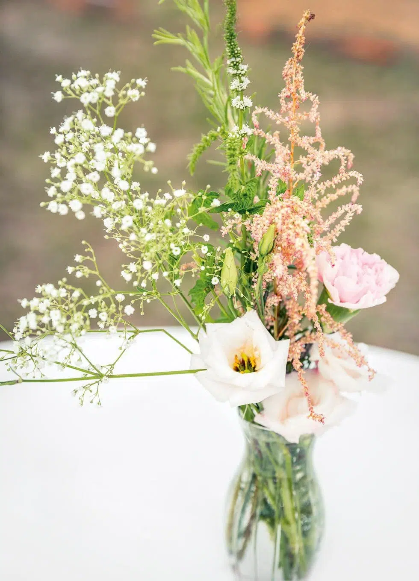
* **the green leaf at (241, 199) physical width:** 17 millimetres
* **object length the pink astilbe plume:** 283 millimetres
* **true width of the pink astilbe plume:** 81 millimetres
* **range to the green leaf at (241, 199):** 592 millimetres
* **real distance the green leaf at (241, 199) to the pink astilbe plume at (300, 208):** 42 millimetres
